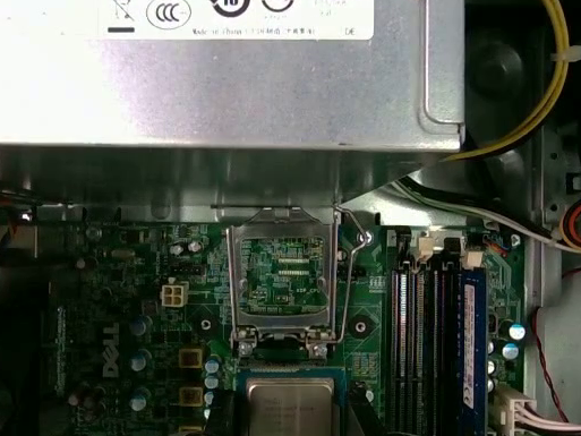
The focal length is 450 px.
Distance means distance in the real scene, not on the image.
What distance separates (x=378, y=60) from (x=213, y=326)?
6.50 inches

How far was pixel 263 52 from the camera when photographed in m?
0.078

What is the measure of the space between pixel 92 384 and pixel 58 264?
6.1 cm

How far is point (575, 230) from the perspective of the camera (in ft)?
0.679

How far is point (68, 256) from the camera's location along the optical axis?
0.695 feet

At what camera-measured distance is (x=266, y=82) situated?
7.8cm

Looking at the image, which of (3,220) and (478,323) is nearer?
(3,220)

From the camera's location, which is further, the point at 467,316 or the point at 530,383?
the point at 530,383

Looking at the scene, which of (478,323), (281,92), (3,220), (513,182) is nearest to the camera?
(281,92)

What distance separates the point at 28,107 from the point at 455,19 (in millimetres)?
76

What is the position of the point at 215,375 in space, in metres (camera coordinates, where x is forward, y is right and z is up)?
(0.211, -0.036, -0.075)

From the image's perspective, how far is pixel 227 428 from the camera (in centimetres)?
12.0

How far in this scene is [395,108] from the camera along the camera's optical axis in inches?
3.12

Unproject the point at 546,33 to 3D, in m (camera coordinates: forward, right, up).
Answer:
(0.235, 0.130, 0.094)

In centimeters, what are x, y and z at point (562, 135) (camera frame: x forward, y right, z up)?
(23.2, 13.6, 4.1)

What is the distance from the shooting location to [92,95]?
7.6cm

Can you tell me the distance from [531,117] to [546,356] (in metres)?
0.133

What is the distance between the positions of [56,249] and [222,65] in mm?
164

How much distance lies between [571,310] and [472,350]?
0.080 metres

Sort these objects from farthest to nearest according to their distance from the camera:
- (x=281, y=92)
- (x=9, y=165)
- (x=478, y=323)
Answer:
(x=478, y=323)
(x=9, y=165)
(x=281, y=92)

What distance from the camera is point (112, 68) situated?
0.252 ft

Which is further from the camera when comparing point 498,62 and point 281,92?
point 498,62

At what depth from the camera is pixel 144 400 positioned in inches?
8.07
